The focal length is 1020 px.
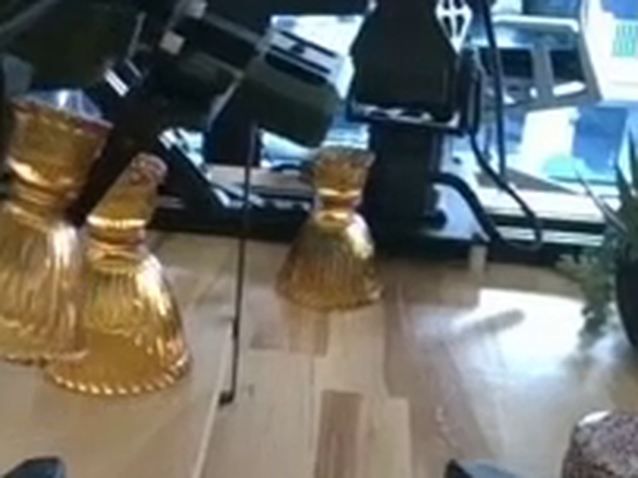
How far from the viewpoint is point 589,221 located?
2.589 ft

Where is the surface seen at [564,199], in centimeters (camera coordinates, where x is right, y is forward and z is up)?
(18.7, 83.3, 2.9)

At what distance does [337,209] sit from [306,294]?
0.059 metres

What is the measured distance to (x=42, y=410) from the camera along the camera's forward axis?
0.401 metres

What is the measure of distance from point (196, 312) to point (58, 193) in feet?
0.795

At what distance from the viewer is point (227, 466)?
1.517 feet

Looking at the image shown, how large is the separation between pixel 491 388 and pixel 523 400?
0.018m

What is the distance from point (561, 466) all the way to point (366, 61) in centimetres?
31.3

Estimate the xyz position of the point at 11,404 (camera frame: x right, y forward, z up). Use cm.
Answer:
(-12.7, 40.4, -6.8)

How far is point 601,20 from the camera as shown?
3.578 m

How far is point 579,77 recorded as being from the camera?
355.1cm

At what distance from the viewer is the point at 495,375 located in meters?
0.580

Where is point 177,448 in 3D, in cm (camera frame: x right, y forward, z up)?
(-5.6, 38.9, -8.2)

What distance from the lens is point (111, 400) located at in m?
0.417

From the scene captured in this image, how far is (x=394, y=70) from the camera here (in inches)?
27.36

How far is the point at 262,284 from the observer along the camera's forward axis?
0.675m

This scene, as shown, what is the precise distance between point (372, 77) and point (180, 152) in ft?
0.488

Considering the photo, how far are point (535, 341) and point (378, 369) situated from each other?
11.1 cm
